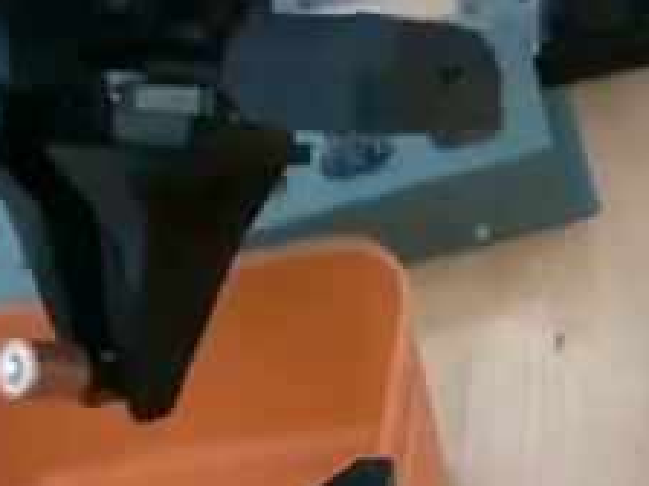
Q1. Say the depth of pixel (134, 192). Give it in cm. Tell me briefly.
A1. 20.9 cm from the camera.

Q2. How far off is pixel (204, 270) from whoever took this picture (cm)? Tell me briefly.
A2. Somewhere near 23.5 cm.

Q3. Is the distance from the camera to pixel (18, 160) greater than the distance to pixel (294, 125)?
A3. Yes.

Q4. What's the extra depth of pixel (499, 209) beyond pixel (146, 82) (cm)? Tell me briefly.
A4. The gap is 18.6 cm.

